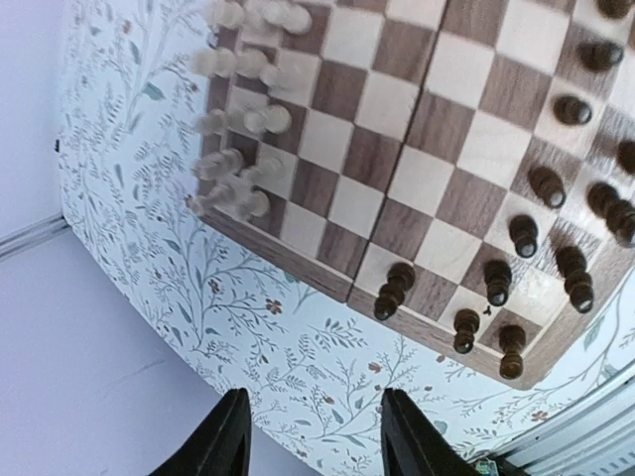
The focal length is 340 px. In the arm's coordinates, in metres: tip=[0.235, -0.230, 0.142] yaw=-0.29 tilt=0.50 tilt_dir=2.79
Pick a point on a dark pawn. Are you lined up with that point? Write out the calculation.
Dark pawn: at (402, 275)
Spot straight below the gripper: (414, 251)
Offset right in the image ≈ -0.004 m
Offset up in the image ≈ -0.012 m
Image right, in the arm's axes = (cos(yaw), sin(yaw)) = (cos(-0.29), sin(-0.29)) = (0.958, -0.286)
Image up, in the arm's axes = (-sin(yaw), cos(yaw)) = (0.286, 0.958)
Move = offset right · image right + offset up · image up = -0.004 · (0.958, -0.286) + (-0.012) · (0.286, 0.958) = (-0.007, -0.010) m
Target = tip + move = (0.235, -0.230) + (-0.007, -0.010) = (0.228, -0.240) m
Distance to move = √((-0.007)² + (-0.010)²) = 0.012 m
Lined up (within 0.02 m)? 0.012 < 0.02, so yes
